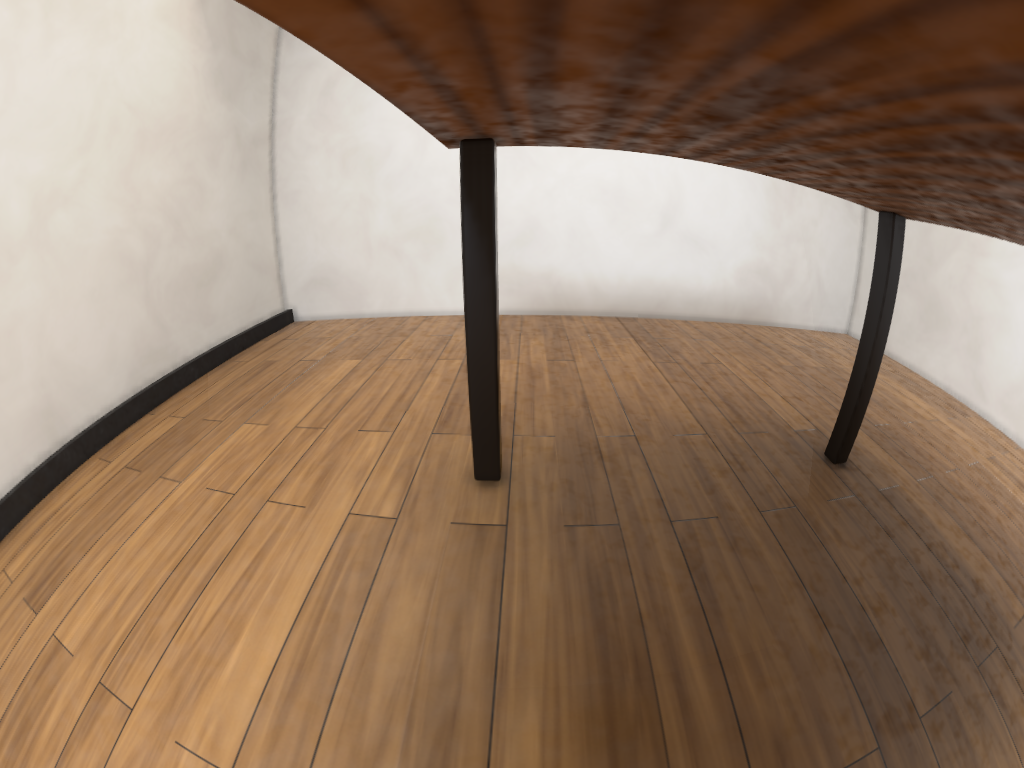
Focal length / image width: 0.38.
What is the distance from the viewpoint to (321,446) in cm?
95.2

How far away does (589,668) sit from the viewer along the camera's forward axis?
17.03 inches

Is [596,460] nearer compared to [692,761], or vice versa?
[692,761]

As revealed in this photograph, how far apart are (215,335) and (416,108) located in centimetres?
186.4

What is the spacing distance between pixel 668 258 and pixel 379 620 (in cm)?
217.0

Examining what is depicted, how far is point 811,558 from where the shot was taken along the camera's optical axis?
546 mm

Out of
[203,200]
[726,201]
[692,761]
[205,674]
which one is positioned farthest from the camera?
[726,201]

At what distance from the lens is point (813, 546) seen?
1.876 ft

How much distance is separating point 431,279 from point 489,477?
1586mm

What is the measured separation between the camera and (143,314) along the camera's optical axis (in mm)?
1082

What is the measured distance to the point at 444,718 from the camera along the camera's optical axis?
1.188 feet

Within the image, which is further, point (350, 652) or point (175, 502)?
point (175, 502)

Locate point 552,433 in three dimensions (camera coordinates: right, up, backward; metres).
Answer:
(0.108, -0.132, -1.024)

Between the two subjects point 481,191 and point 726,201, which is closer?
point 481,191

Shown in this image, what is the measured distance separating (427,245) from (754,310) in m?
2.048

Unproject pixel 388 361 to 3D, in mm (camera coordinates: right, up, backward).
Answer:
(-508, 93, -1533)

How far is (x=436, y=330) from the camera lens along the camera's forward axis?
6.333 feet

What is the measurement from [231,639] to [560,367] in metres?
1.313

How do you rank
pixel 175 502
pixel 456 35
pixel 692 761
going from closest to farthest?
1. pixel 456 35
2. pixel 692 761
3. pixel 175 502

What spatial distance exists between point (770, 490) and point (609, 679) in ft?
1.983

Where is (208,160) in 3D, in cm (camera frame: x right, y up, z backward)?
(-153.4, 112.9, -129.2)

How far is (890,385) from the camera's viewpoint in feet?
4.168

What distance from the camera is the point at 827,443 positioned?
0.898 m
